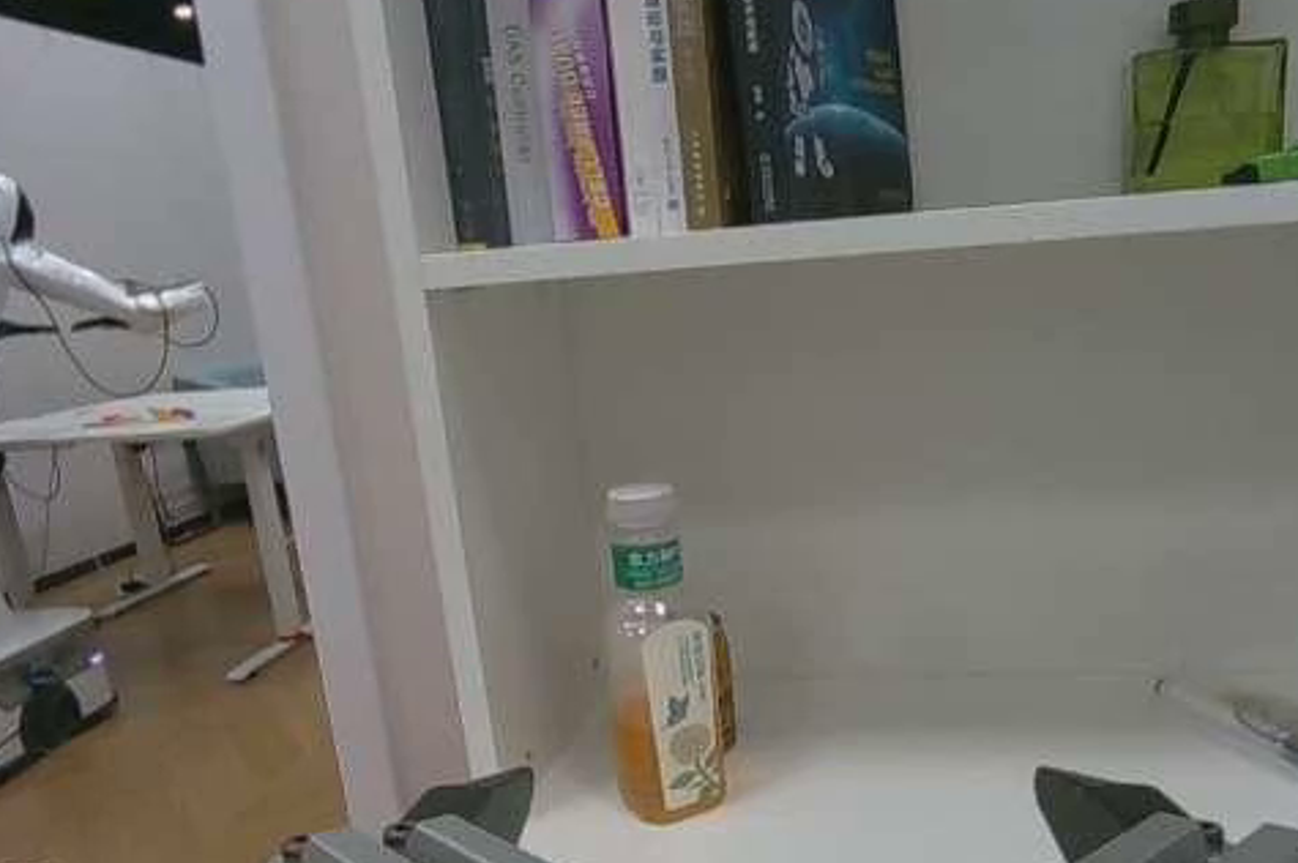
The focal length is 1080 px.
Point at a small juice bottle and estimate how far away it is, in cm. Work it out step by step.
Pixel: (657, 643)
Endpoints: (647, 484), (673, 821)
Size in the image = √((673 - 647)² + (821 - 484)²) = 338 px
Physical size ≈ 20.2 cm
Distance from the camera = focal length × physical size / size in the image = 1080 × 20.2 / 338 = 64.5 cm
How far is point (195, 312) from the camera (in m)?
2.807
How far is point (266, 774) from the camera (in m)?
2.425
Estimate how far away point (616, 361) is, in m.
0.795
